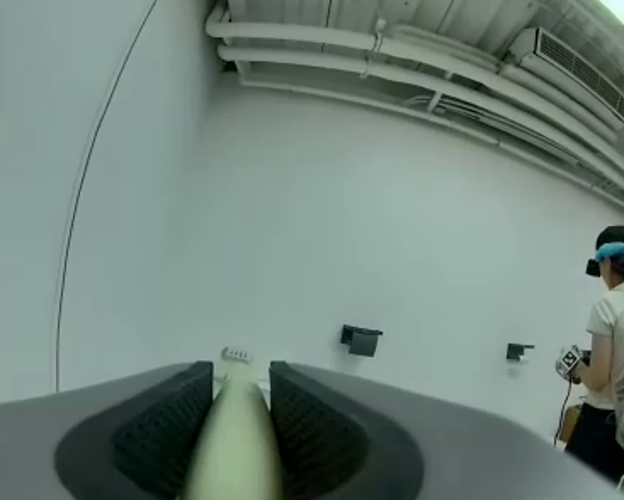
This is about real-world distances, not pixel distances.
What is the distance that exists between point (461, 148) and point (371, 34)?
38.14 inches

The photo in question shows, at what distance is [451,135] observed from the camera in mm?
1688

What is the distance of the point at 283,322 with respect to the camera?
4.067ft

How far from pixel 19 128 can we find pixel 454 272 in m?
1.895

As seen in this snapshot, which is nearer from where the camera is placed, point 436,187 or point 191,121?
point 191,121

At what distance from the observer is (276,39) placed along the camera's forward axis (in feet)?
4.361

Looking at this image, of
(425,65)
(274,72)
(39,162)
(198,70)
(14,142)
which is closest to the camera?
(14,142)

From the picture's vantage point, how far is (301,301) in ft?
4.191

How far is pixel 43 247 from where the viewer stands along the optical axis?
1.465ft

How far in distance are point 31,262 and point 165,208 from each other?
0.805 meters

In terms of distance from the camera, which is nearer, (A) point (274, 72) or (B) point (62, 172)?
(B) point (62, 172)

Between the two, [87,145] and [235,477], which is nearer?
[235,477]

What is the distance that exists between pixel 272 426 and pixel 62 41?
0.879 metres

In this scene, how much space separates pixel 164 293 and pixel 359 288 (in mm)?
1014

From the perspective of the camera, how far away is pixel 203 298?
120.4 centimetres

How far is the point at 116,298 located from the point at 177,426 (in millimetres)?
1081

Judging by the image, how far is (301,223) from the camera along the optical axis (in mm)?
1373

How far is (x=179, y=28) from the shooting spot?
86.4cm

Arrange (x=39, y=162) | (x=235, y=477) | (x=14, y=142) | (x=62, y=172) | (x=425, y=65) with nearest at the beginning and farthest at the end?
1. (x=235, y=477)
2. (x=14, y=142)
3. (x=39, y=162)
4. (x=62, y=172)
5. (x=425, y=65)

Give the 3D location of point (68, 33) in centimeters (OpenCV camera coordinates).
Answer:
(-58.6, -58.0, 33.6)

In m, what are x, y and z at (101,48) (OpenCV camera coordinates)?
(-0.595, -0.626, 0.470)

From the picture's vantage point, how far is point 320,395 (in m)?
0.082

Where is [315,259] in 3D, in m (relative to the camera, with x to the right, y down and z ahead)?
(0.019, 0.048, 1.338)
